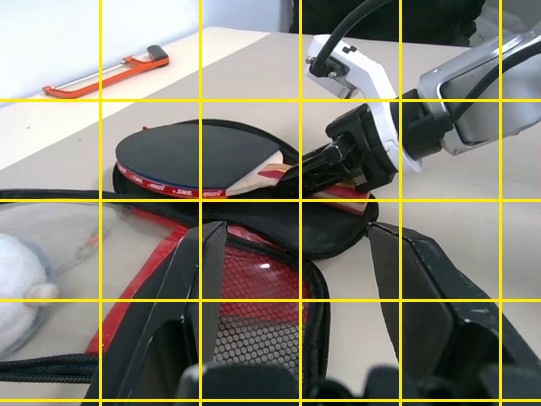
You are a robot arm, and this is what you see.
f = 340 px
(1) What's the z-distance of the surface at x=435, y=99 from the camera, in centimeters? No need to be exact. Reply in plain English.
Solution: The depth of the surface at x=435, y=99 is 21 cm.
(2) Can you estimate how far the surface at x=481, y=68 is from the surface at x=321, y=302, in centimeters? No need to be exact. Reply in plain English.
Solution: The estimated distance from the surface at x=481, y=68 to the surface at x=321, y=302 is 17 cm.
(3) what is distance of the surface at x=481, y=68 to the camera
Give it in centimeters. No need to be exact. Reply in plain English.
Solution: From the viewpoint of this photo, the surface at x=481, y=68 is 19 cm away.
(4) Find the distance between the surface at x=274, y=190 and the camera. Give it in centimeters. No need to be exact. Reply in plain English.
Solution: Along the camera's viewing axis, the surface at x=274, y=190 is 29 cm out.
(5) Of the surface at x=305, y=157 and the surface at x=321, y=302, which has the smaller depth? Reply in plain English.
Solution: Between the surface at x=305, y=157 and the surface at x=321, y=302, the lens is nearest to the surface at x=321, y=302.
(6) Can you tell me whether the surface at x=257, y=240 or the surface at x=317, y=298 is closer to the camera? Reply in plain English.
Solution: The nearer to the camera, of the surface at x=257, y=240 and the surface at x=317, y=298, is the surface at x=317, y=298.
